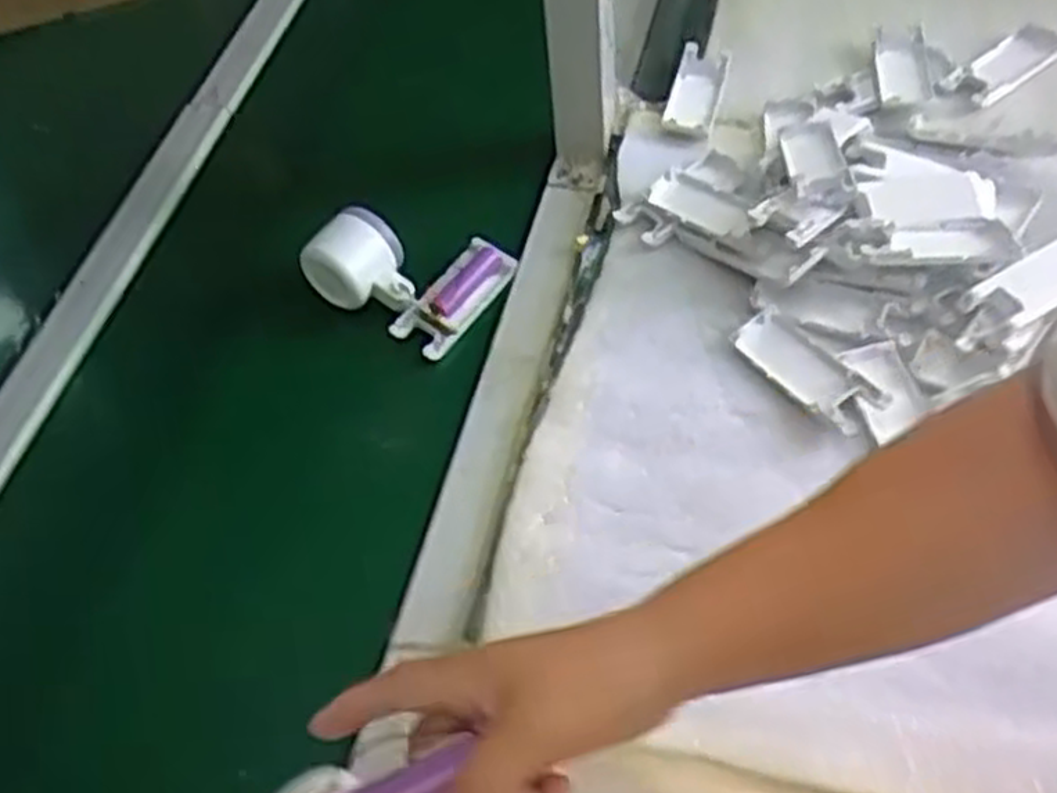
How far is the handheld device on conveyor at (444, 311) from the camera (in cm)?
75.9
